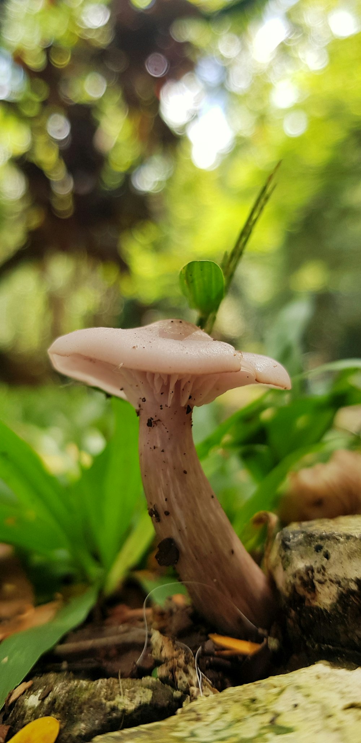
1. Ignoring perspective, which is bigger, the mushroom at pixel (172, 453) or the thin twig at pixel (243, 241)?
the mushroom
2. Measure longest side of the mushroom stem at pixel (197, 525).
5.7 centimetres
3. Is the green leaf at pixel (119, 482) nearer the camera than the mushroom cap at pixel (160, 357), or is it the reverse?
the mushroom cap
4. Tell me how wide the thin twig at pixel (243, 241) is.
0.3 centimetres
